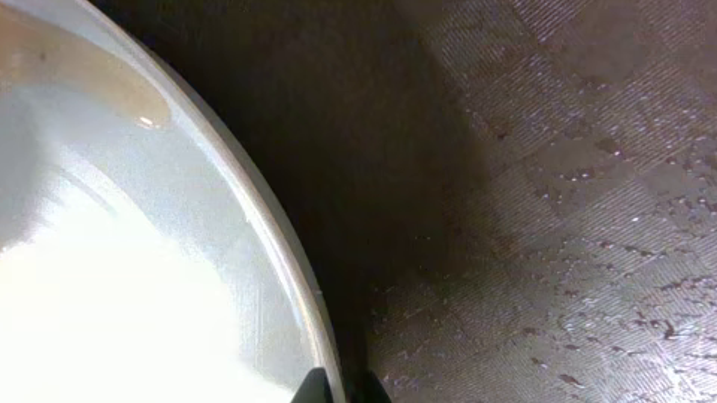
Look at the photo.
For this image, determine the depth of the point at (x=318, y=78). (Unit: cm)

9 cm

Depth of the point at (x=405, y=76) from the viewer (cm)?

8 cm

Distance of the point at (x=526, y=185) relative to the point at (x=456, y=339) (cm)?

3 cm

